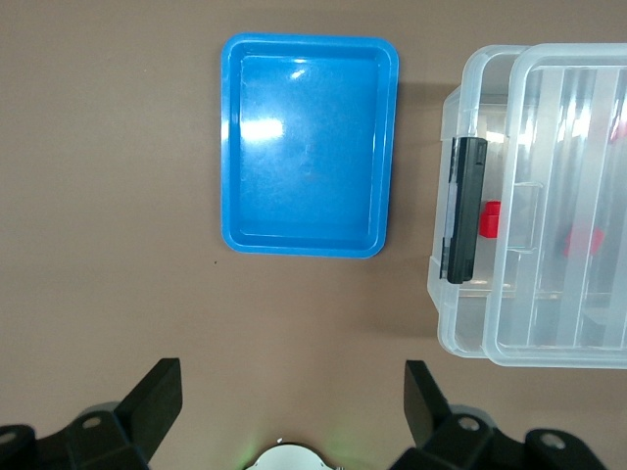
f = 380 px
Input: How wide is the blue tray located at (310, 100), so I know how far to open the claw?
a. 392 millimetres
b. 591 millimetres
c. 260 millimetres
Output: c
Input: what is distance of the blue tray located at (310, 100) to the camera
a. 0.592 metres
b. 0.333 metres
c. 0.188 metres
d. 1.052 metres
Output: a
